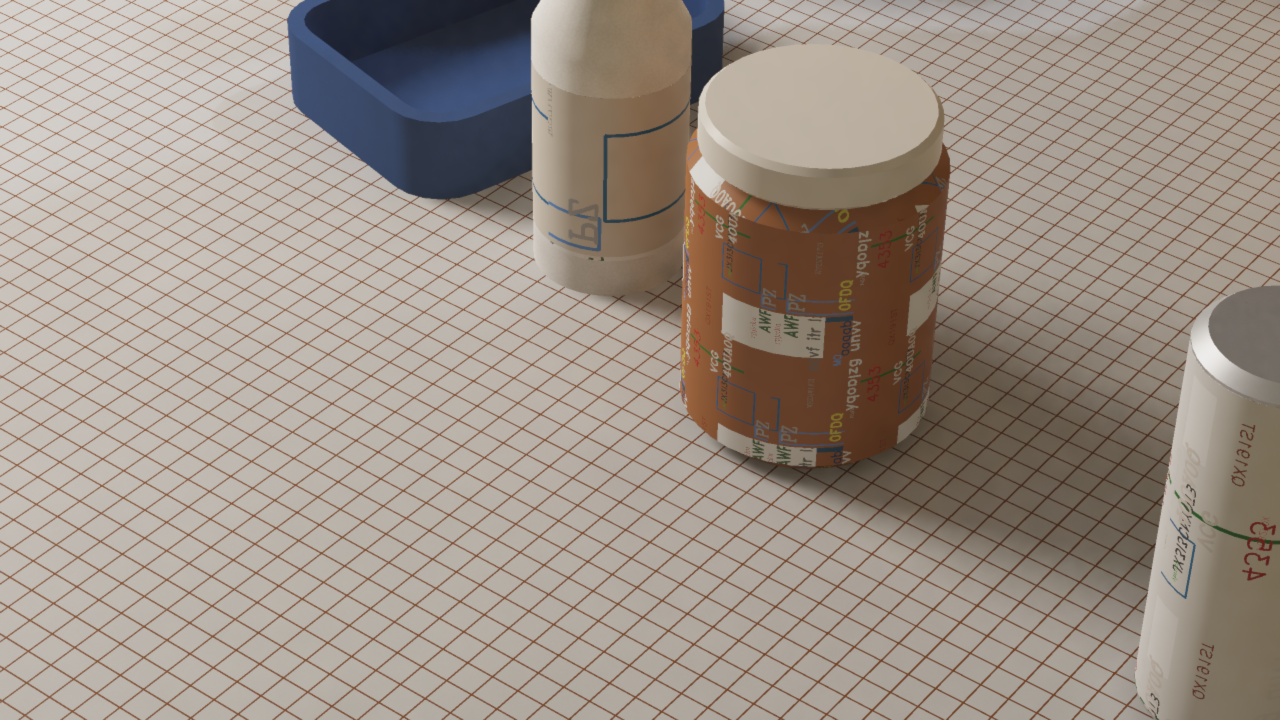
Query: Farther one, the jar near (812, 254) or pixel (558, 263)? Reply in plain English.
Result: Between pixel (558, 263) and the jar near (812, 254), the one that lies farther from the camera is pixel (558, 263).
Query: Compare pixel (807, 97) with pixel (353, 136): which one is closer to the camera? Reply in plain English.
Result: Out of pixel (807, 97) and pixel (353, 136), closest to the camera is pixel (807, 97).
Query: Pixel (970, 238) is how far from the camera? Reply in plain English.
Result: From where the picture was taken, pixel (970, 238) is about 102.2 cm away.
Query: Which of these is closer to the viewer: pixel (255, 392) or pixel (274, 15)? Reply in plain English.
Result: Depth-wise, of pixel (255, 392) and pixel (274, 15), the nearer is pixel (255, 392).
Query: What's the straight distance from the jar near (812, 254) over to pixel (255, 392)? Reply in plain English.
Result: Going straight from the jar near (812, 254) to pixel (255, 392) covers 20.5 cm.
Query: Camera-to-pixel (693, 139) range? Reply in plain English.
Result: Pixel (693, 139) appears at a camera distance of 89.1 cm.
